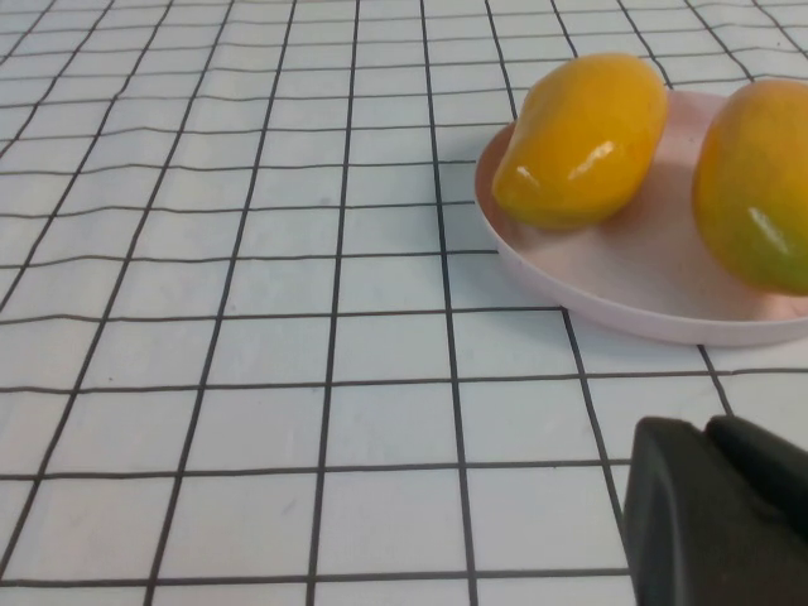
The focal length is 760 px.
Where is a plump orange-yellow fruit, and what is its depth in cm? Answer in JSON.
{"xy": [590, 125], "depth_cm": 32.0}
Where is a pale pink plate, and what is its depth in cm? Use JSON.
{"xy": [640, 274], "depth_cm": 32.8}
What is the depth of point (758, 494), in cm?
8.7
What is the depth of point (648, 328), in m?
0.291
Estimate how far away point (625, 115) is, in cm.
32.7
